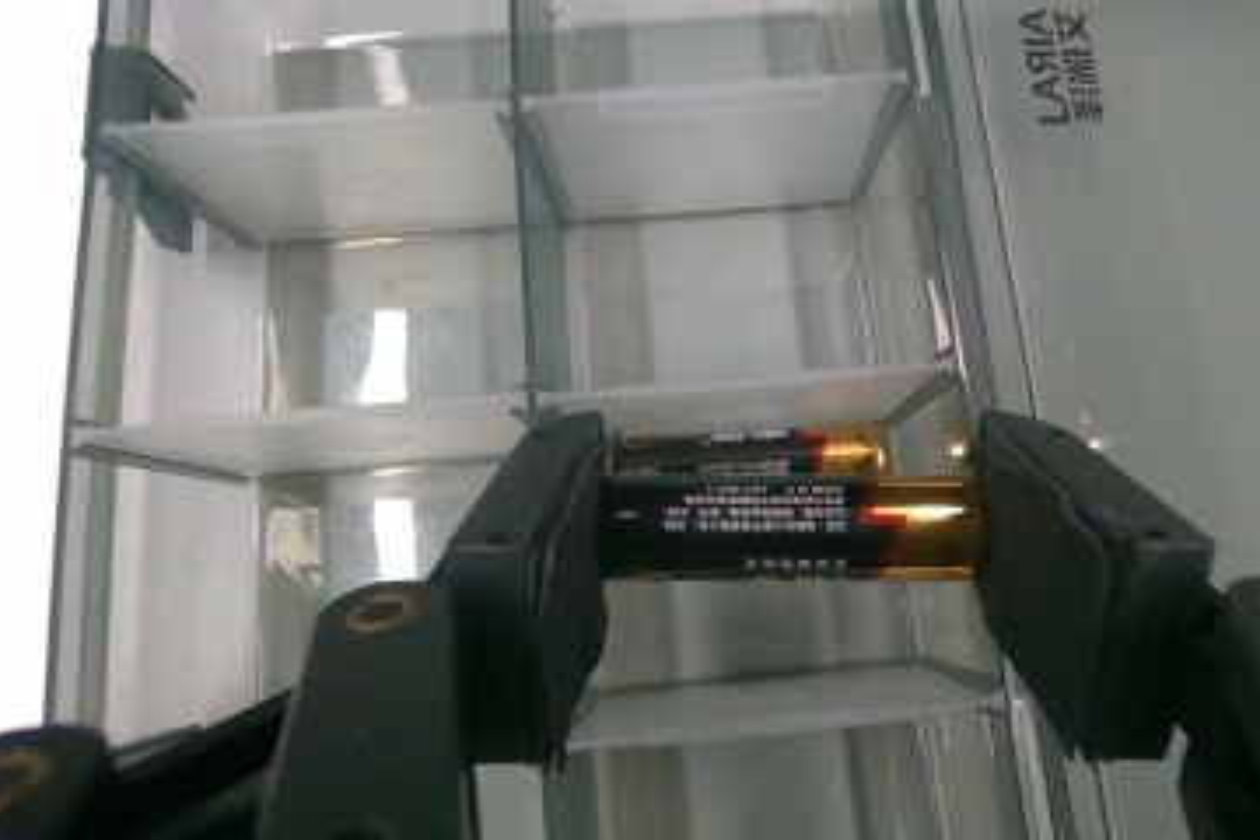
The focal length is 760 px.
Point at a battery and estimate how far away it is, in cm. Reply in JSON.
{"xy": [792, 526], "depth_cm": 8.4}
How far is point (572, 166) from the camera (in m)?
0.138
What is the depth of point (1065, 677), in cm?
7.1
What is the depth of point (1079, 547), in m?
0.068
